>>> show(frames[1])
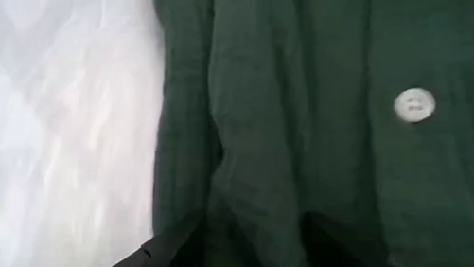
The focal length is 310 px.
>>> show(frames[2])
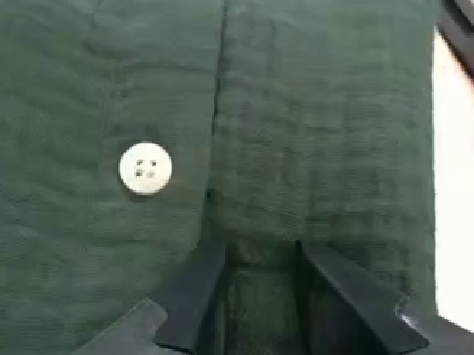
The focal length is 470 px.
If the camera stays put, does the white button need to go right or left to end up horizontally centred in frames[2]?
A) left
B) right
B
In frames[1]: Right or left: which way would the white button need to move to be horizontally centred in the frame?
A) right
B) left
B
